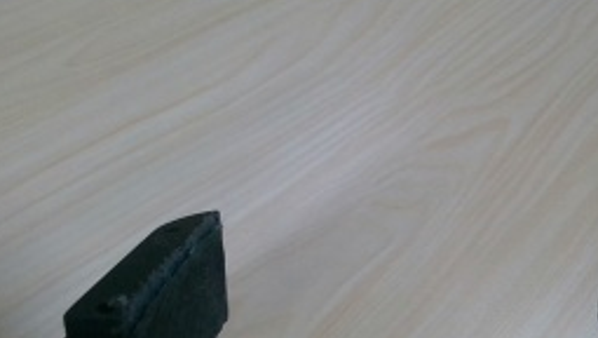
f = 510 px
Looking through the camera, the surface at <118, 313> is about 6.6cm away.
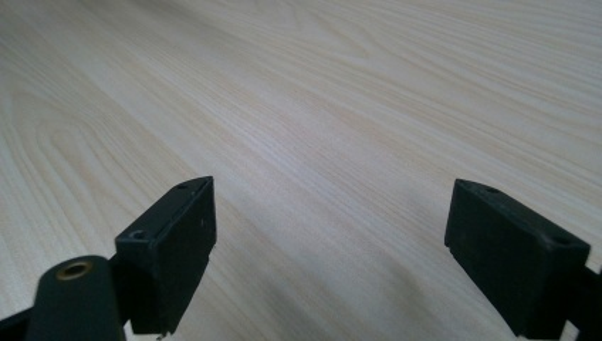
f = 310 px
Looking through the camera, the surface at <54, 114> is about 17.9cm away.
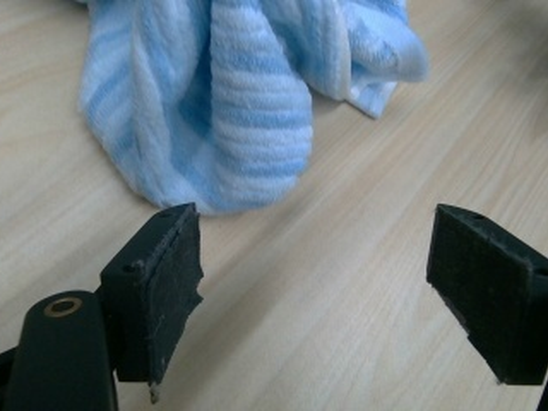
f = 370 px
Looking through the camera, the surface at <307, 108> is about 14.0cm away.
